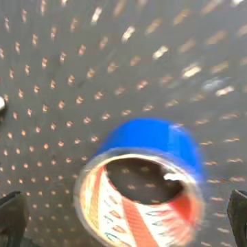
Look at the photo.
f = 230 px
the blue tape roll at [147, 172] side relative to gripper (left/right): right
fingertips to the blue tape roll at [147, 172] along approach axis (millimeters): 81
